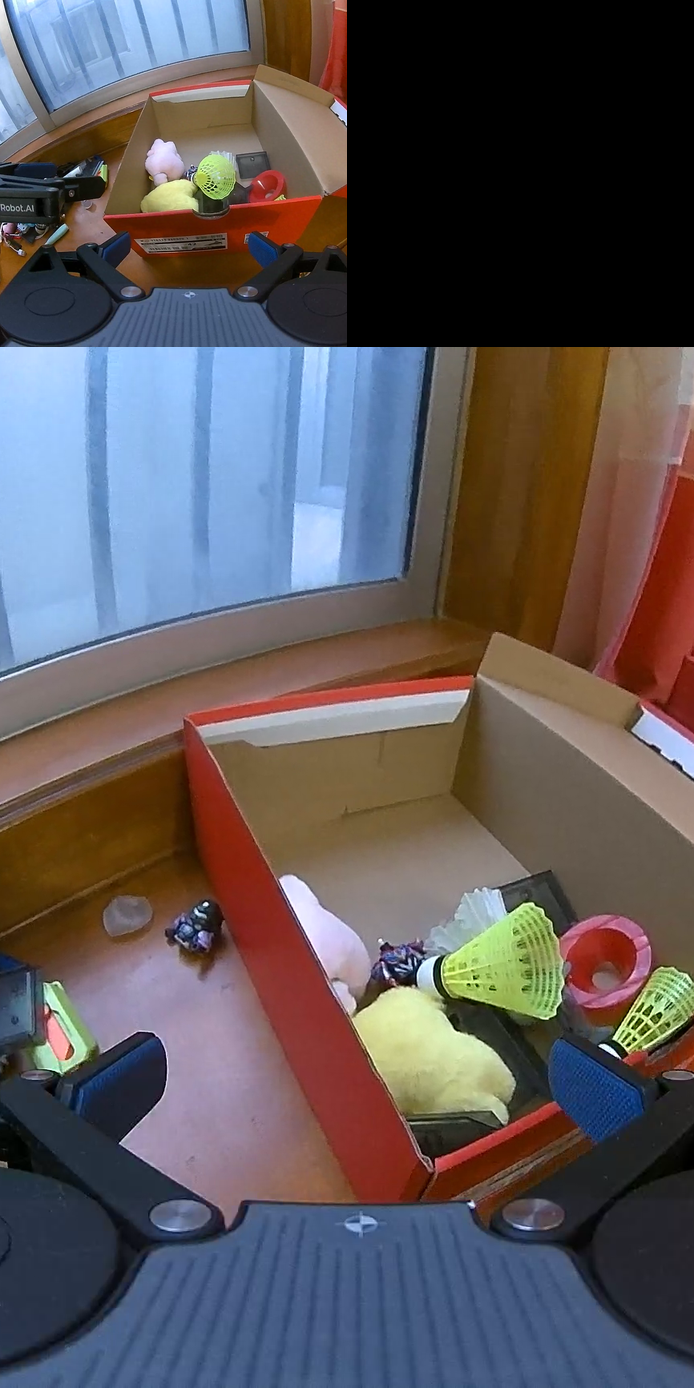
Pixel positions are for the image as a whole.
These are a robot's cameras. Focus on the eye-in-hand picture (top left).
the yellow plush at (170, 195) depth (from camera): 296 millimetres
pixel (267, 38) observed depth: 466 millimetres
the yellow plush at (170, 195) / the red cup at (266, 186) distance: 154 millimetres
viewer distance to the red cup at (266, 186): 295 millimetres
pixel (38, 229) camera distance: 358 millimetres
